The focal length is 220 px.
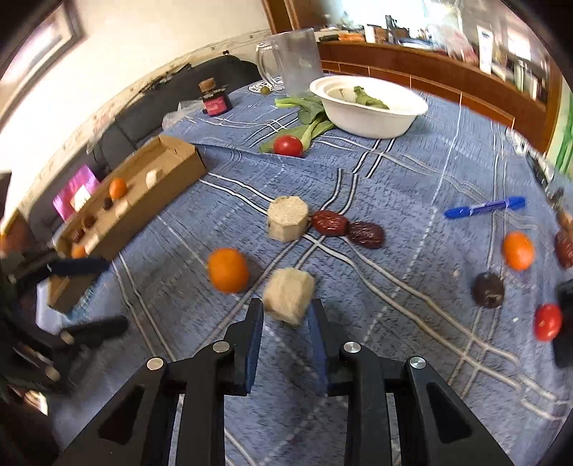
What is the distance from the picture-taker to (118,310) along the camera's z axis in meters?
0.172

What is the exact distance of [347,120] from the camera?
21.8cm

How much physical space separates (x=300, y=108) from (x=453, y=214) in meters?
0.288

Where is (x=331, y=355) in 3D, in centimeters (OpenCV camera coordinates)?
(1.9, 4.2, 7.6)

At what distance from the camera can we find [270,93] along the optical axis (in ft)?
1.392

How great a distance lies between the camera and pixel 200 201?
23.2cm

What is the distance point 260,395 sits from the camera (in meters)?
0.113

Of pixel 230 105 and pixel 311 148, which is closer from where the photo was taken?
pixel 311 148

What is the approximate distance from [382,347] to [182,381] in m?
0.109

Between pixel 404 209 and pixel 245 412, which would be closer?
pixel 245 412

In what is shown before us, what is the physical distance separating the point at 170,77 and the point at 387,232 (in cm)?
147.6

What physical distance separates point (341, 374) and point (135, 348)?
17.4 centimetres

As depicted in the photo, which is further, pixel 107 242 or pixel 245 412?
pixel 107 242

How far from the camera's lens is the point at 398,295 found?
0.419 ft

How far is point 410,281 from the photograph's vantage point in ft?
0.427

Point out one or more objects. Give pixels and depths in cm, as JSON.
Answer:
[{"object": "red date", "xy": [330, 222], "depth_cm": 16.0}, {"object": "blue plaid tablecloth", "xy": [394, 305], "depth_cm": 12.5}]

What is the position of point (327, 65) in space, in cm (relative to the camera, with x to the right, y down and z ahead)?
(22.1, -90.0, 79.5)

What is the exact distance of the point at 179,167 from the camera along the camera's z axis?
9.03 inches
